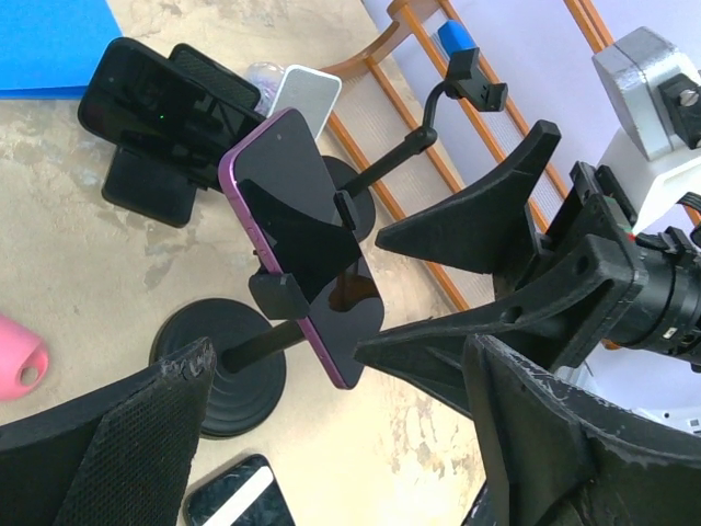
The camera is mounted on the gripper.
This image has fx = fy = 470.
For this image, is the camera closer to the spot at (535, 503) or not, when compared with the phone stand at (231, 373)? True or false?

true

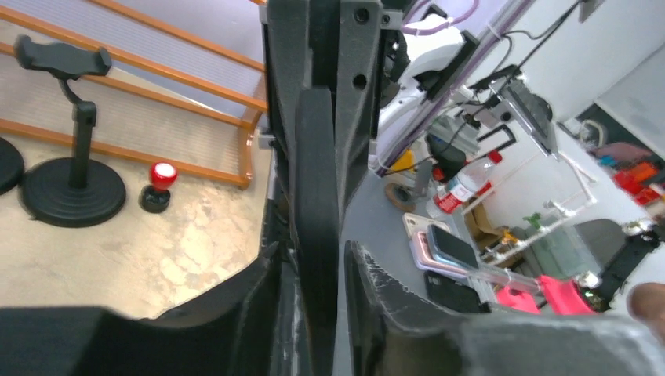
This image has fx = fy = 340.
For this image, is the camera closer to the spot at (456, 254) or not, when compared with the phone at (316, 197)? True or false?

false

